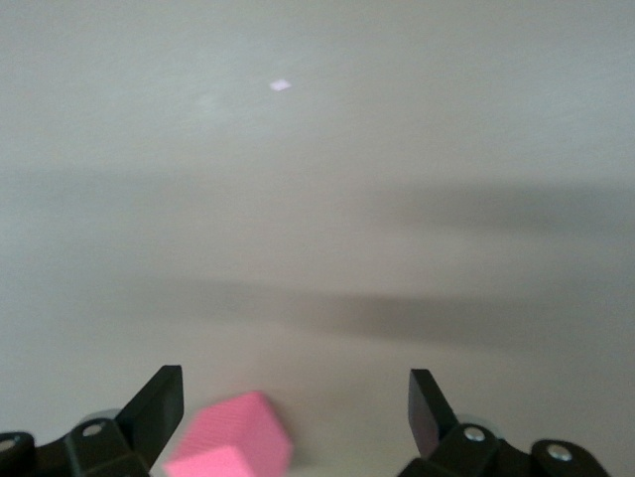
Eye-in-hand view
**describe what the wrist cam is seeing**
A pink block sits between two black gripper fingers on a plain pale surface, with a small light patch farther off.

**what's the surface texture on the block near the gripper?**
fine ridged or grid-like texture

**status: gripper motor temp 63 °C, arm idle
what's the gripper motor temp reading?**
The gripper motor temp is 63 °C.

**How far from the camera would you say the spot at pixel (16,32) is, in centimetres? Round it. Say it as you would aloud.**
twenty-seven centimetres

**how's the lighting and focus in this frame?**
The light is soft and a bit dim, with blurry shadows and a slightly soft image.

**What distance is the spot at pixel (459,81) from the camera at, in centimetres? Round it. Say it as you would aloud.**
twenty-four centimetres

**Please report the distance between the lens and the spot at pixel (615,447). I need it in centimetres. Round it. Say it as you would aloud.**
twenty-nine centimetres

